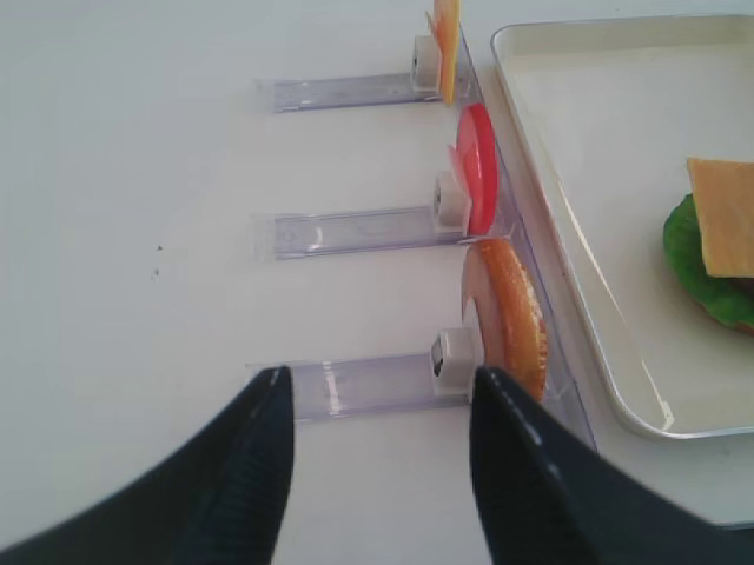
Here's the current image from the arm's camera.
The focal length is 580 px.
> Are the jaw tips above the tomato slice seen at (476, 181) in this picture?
No.
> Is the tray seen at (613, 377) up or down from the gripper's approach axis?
Move the gripper down.
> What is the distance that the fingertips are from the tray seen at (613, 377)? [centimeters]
23.5 centimeters in a straight line.
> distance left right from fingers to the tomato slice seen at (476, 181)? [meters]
About 0.060 meters right.
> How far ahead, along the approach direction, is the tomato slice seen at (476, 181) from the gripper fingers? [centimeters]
That'd be 23.5 centimeters.
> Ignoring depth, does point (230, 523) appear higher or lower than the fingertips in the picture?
Point (230, 523) is lower in the picture.
